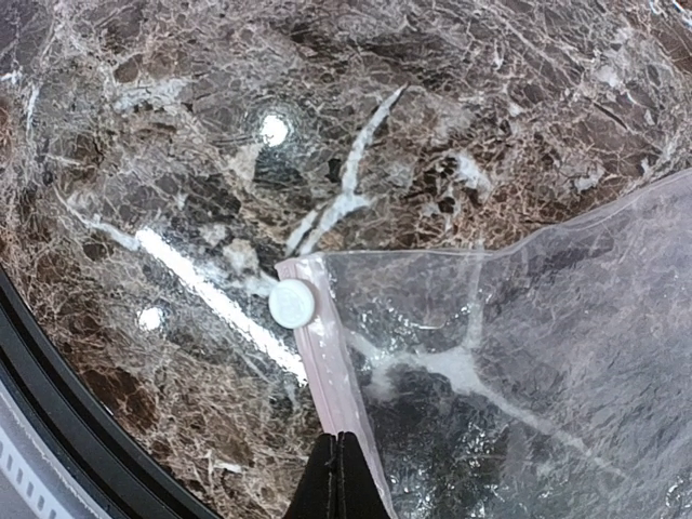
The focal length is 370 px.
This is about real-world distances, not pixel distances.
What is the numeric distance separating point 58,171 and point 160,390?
4.61 inches

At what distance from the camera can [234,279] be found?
0.128 m

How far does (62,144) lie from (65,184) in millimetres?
23

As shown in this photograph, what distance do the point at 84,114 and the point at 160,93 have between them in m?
0.048

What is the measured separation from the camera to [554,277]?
0.369 ft

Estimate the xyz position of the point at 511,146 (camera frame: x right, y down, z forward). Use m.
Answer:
(0.062, -0.040, 0.116)

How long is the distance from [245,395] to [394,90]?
0.122 metres

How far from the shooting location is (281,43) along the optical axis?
0.423 feet

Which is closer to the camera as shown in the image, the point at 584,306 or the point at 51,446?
the point at 584,306

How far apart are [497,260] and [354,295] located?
0.163 ft

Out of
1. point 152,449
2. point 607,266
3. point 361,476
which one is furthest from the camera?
point 152,449

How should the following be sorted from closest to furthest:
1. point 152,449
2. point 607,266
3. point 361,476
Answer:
point 361,476 < point 607,266 < point 152,449

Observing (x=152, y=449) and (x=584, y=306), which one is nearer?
(x=584, y=306)

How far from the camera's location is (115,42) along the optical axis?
0.467 feet

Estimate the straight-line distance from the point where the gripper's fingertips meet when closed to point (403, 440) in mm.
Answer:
35

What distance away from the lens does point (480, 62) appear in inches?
4.65

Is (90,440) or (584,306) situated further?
(90,440)

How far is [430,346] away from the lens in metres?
0.118

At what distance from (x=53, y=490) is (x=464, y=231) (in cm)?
24.4

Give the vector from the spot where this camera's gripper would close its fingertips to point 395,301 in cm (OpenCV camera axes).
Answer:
(1.9, -3.9, 2.6)

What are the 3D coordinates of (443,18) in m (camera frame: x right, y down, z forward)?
(0.042, -0.095, 0.120)

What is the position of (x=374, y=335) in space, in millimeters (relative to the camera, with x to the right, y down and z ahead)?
(13, 25, 120)

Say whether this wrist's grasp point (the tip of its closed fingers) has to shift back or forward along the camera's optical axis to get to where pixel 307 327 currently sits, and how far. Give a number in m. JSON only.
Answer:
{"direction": "forward", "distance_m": 0.024}

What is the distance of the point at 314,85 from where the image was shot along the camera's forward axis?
0.126m

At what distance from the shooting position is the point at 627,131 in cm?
10.9

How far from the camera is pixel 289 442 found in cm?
12.3

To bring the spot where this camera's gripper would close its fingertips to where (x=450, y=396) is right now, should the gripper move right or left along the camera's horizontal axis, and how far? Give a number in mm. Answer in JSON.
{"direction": "right", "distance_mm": 38}
